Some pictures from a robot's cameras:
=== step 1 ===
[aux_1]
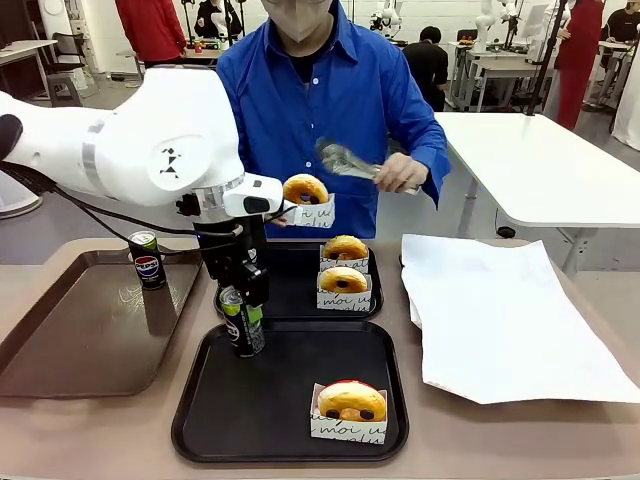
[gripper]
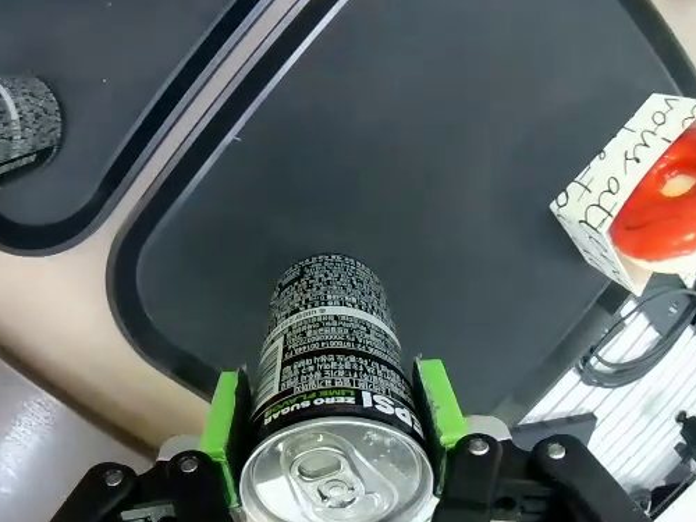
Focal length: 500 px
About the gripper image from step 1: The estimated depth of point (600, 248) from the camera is 24.7 cm.
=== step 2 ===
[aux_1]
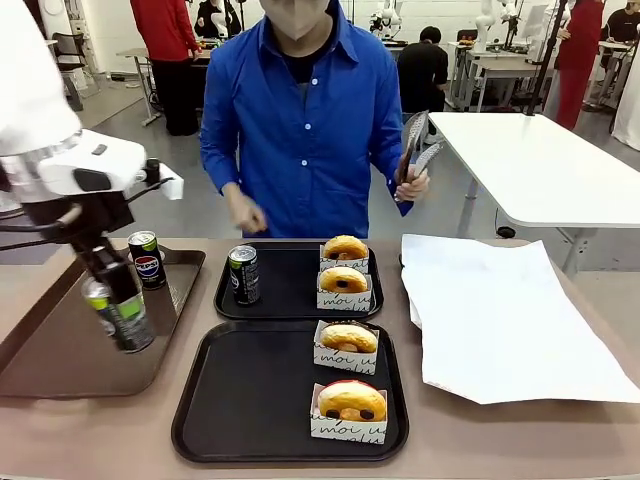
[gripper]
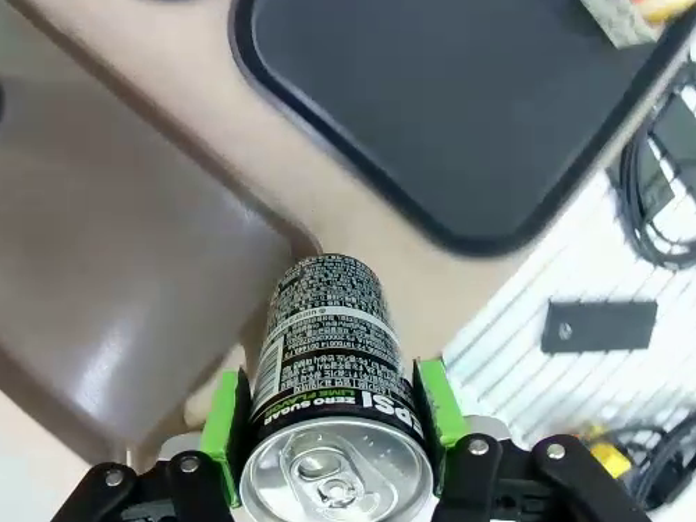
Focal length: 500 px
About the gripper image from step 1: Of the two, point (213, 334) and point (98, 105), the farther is point (213, 334).
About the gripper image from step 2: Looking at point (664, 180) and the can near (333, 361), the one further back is point (664, 180).
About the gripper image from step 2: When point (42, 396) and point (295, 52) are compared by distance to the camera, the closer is point (295, 52).
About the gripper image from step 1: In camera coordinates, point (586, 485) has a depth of 8.3 cm.
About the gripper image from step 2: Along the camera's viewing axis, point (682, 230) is 51.6 cm out.
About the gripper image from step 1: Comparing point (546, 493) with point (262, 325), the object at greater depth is point (262, 325).
